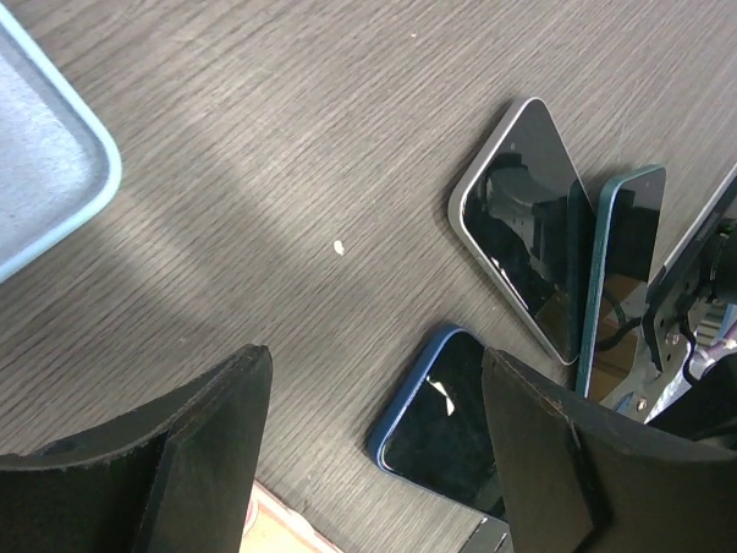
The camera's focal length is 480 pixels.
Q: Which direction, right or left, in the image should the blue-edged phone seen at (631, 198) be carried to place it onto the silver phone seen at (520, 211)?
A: Left.
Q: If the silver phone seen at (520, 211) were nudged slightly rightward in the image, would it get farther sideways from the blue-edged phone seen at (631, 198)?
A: No.
